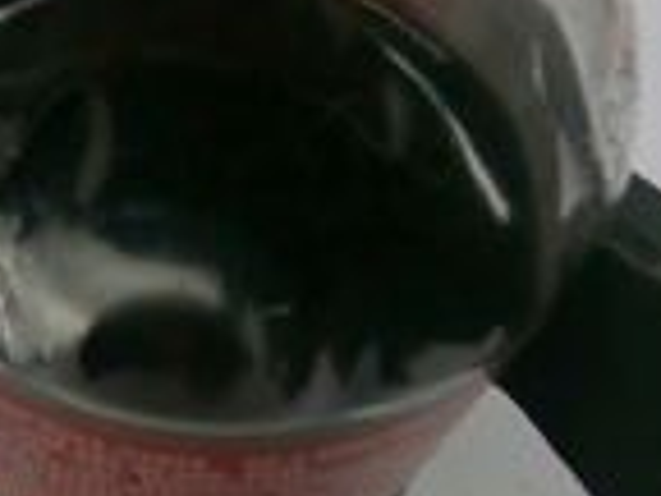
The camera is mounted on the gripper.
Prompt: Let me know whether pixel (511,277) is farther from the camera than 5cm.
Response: yes

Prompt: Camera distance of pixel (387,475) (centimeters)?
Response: about 8.5cm

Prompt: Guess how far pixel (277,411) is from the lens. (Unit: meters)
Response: about 0.069m

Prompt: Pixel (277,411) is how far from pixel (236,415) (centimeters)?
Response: about 0.3cm

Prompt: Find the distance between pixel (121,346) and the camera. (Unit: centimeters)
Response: about 6.6cm

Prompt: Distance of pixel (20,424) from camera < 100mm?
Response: yes

